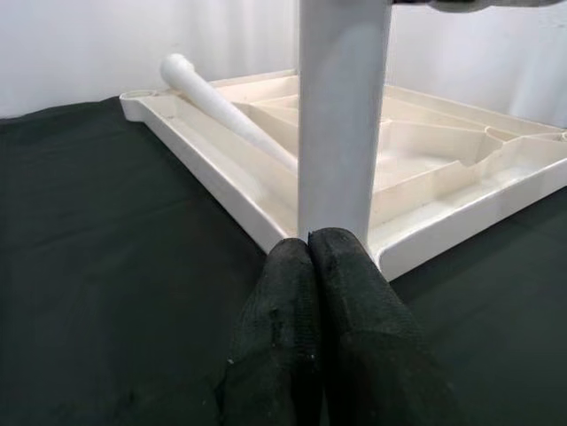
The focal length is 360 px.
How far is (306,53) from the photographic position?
0.432 ft

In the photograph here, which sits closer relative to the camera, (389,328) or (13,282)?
(389,328)

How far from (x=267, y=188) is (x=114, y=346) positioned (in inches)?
6.86

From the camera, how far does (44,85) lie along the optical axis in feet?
1.76

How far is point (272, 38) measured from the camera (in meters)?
0.70

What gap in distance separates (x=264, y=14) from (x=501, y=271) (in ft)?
2.06

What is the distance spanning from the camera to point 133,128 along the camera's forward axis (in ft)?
1.57

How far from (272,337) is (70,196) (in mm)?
342

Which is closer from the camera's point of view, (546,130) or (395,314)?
(395,314)

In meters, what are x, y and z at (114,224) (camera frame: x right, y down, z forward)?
(-0.141, 0.009, 0.294)

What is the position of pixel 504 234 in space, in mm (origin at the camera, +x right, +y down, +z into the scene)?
(165, 16, 270)

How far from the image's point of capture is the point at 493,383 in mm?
171

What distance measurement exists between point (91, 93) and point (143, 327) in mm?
506

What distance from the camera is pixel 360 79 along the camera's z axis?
127 millimetres

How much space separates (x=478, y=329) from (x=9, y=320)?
0.891 feet

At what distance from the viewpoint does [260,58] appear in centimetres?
70.6

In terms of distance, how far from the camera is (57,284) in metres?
0.24

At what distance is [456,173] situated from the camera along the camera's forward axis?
0.30 meters

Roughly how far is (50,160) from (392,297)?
0.45 meters

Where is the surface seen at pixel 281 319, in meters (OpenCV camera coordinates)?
(-0.001, 0.019, 0.063)

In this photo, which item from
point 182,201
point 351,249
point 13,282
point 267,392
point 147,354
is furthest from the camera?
point 182,201

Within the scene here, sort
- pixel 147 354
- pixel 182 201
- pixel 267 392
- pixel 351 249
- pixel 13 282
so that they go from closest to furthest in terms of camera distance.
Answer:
pixel 267 392, pixel 351 249, pixel 147 354, pixel 13 282, pixel 182 201
